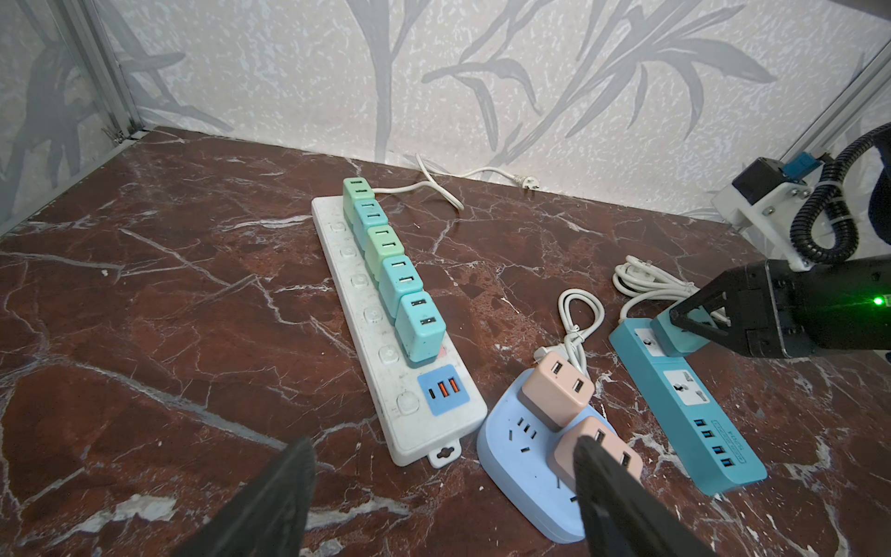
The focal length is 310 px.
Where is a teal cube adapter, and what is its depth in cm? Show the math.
Position in the image: (419, 320)
Endpoints: (403, 295), (435, 357)
Apparent span = sqrt((435 - 403)**2 + (357 - 295)**2) = 70 px
True span ~ 5.3 cm
Depth = focal length * true span / apparent span = 310 * 5.3 / 70 = 23.5 cm
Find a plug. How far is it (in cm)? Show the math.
Position in the image: (555, 393)
Endpoints: (535, 416), (575, 369)
Apparent span = sqrt((575 - 535)**2 + (416 - 369)**2) = 62 px
True span ~ 4.8 cm
Depth = focal length * true span / apparent span = 310 * 4.8 / 62 = 24.0 cm
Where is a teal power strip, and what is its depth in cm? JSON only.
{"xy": [719, 459], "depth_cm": 26.6}
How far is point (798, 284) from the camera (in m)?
0.229
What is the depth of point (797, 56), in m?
0.526
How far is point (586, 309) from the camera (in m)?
0.405
